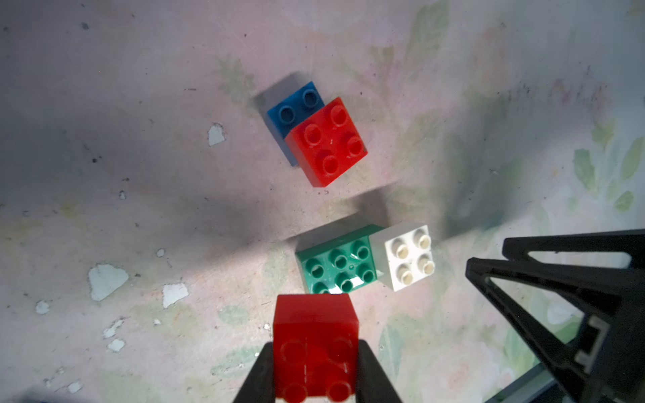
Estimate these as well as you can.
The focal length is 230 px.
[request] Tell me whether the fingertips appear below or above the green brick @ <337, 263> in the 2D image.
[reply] Below.
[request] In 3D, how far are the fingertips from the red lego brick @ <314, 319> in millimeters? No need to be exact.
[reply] 21 mm.
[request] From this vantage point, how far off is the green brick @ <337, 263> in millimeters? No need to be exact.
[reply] 144 mm.
